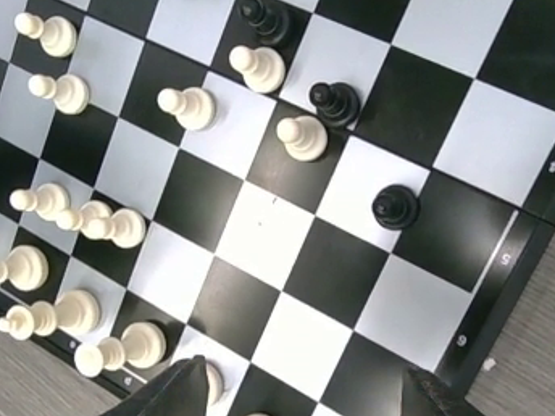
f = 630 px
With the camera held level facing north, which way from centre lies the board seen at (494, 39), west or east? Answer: east
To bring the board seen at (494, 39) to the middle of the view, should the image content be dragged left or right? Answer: left
